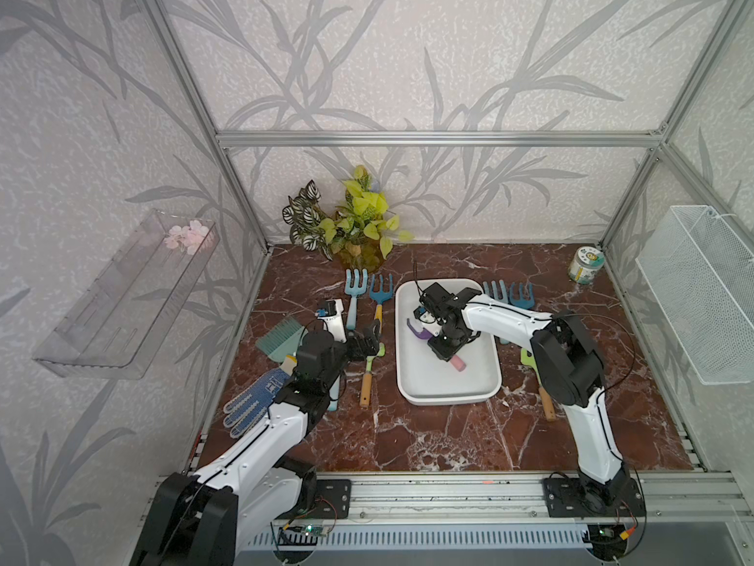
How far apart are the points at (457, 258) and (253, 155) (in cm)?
68.0
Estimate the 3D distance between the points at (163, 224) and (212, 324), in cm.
31.9
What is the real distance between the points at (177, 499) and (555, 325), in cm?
56.1
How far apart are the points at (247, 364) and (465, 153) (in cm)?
83.1
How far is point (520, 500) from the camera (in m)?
0.763
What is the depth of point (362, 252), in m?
1.095
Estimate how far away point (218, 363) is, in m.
1.002
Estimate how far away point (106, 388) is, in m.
0.655
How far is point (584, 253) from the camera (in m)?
1.087
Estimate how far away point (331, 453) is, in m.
0.815
